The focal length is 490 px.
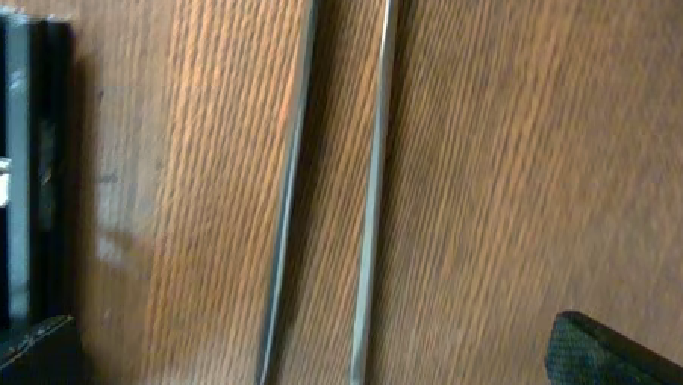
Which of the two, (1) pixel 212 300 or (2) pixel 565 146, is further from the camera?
(1) pixel 212 300

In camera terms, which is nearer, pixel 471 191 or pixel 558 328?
pixel 558 328

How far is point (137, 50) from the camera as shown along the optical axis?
149 millimetres

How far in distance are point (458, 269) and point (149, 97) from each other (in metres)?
0.118

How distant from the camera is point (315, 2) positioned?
0.470ft

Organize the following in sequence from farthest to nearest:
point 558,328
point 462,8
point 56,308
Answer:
point 56,308 > point 462,8 > point 558,328

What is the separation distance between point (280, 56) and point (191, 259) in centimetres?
7.8

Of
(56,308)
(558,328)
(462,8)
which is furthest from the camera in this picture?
(56,308)

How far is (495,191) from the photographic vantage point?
0.537ft

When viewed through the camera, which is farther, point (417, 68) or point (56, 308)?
point (56, 308)

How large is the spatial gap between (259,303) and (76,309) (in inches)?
2.73

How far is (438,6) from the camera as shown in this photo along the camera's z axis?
0.144m

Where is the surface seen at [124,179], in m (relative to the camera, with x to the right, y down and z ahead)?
(-0.074, -0.004, 0.164)

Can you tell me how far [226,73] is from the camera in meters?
0.152

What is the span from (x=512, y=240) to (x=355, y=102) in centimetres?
7.1

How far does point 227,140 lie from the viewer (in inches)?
6.25

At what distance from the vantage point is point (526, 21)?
146mm

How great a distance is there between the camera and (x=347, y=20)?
14.6 cm

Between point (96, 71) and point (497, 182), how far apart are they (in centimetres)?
13.4

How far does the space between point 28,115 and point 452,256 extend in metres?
0.141

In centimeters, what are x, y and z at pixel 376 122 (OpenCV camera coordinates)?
(1.1, -2.2, 15.5)

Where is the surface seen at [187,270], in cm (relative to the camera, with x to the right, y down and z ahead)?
(-5.5, 2.8, 17.5)

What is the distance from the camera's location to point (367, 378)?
18.9 cm
